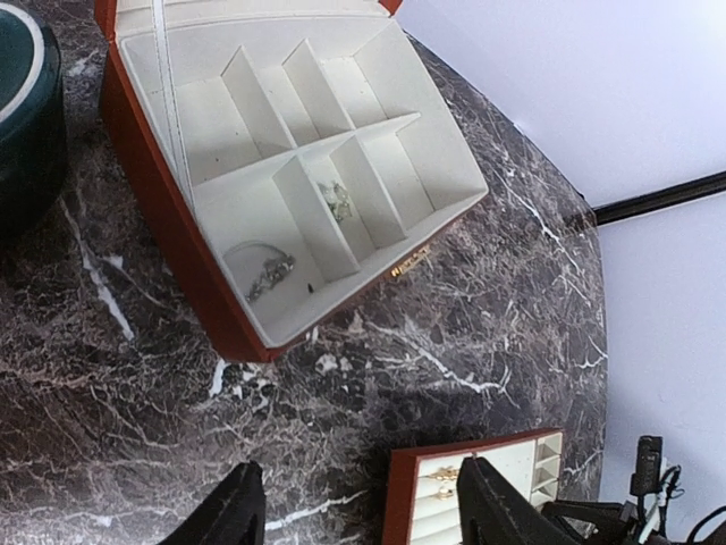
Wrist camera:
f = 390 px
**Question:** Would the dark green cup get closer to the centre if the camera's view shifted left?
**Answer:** Yes

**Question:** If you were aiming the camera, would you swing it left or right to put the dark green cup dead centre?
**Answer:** Left

